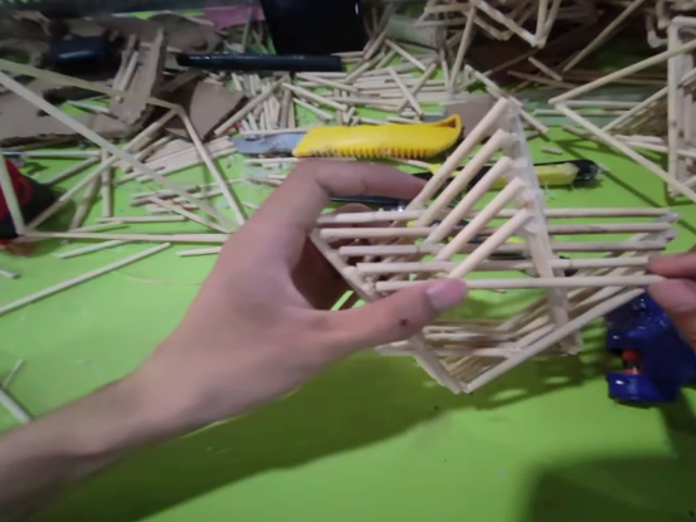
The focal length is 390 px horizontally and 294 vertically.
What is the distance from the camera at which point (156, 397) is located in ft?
0.399

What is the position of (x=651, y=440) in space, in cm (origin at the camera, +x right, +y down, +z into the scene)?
(16.0, 12.6, 17.6)

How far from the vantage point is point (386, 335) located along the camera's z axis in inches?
4.44

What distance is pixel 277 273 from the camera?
129mm

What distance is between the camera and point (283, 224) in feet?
0.436

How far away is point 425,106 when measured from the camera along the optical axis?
333 mm

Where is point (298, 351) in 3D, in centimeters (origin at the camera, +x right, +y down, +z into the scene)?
(-1.5, 3.6, 11.7)

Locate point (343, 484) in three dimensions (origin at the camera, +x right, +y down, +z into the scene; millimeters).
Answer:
(-3, 158, 191)

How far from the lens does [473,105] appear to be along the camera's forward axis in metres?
0.306

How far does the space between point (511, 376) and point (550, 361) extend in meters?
0.026

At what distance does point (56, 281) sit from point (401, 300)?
0.918ft

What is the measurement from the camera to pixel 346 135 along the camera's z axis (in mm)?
310

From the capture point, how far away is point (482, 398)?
20.2cm

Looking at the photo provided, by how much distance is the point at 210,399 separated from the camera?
0.119m

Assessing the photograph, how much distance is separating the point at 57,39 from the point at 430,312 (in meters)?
0.474
